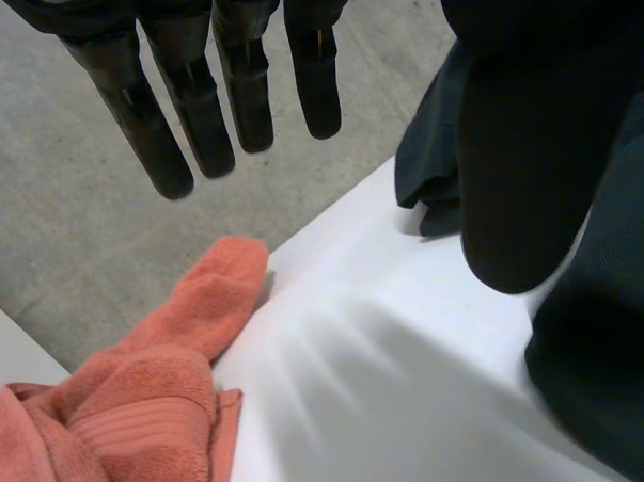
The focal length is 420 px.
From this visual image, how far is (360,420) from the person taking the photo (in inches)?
7.31

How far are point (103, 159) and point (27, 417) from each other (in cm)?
33.3

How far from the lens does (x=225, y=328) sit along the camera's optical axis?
1.154ft

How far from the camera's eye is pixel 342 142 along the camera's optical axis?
0.586 meters

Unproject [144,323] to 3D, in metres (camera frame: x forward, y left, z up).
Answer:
(0.342, 0.146, -0.068)

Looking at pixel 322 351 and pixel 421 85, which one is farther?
pixel 421 85

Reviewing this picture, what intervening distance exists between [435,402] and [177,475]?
0.405 feet

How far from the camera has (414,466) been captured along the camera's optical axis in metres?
0.150

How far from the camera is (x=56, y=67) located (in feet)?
1.554

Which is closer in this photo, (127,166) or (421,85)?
(127,166)

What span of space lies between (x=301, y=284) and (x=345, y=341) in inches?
5.41

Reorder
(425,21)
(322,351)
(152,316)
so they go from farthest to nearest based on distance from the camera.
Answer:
(425,21), (152,316), (322,351)

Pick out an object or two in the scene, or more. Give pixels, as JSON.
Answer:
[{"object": "dark cloth", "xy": [602, 336]}]

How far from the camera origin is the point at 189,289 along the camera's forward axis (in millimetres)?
362

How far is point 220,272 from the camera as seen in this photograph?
1.307ft

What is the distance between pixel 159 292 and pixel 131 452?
1.165 ft

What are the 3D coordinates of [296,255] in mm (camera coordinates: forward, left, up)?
(483, 30, -17)

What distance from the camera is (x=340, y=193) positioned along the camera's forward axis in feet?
1.947
